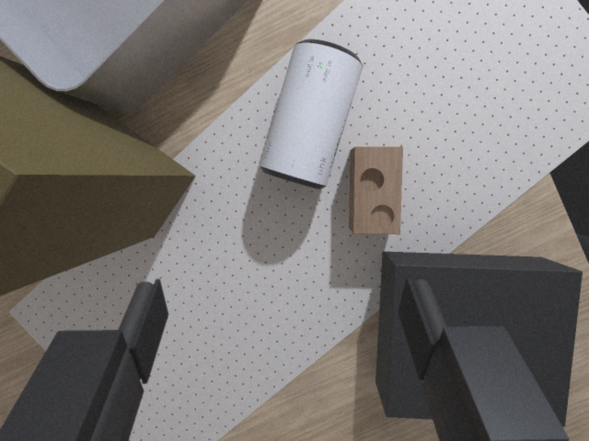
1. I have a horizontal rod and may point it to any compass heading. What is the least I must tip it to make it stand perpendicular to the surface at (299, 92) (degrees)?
~65 deg
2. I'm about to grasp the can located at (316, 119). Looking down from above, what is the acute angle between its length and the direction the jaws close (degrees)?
~73 deg
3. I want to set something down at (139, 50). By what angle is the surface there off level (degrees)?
~90 deg
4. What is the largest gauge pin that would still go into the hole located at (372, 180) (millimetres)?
~22 millimeters
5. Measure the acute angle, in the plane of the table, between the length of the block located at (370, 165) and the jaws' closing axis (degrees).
~90 deg
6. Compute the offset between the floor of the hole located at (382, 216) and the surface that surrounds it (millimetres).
~5 millimeters
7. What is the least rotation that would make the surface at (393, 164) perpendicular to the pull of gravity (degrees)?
~0 deg
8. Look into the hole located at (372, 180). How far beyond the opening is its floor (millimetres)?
~8 millimeters
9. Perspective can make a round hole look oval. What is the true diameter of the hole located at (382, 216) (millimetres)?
~22 millimeters
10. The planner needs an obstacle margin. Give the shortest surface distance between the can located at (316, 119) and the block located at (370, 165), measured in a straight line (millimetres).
~14 millimeters
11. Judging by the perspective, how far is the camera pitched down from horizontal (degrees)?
~83 deg
